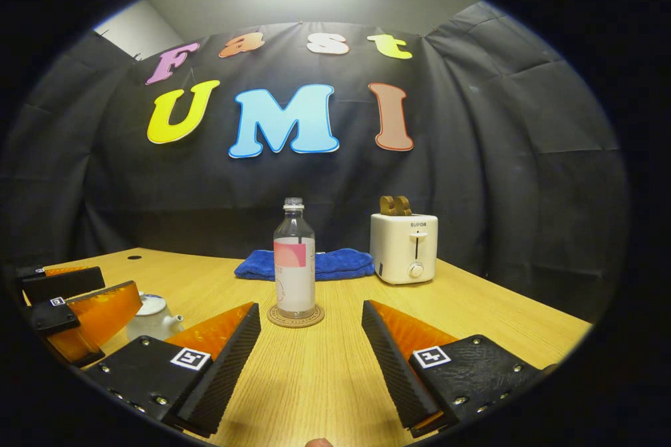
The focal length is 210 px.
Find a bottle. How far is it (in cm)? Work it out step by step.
Position in the image: (295, 233)
Edges: (274, 258), (314, 258)
Size in the image = 314 − 274 = 40 px
True size ≈ 5.2 cm
Distance = focal length × true size / size in the image = 210 × 5.2 / 40 = 27.3 cm
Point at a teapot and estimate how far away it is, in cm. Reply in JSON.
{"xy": [153, 323], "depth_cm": 14.0}
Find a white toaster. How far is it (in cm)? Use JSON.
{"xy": [404, 235], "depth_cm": 38.3}
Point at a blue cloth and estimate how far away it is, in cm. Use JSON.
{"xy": [345, 263], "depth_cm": 49.8}
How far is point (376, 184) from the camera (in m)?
0.64
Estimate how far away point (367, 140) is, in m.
0.63
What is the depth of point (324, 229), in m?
0.65
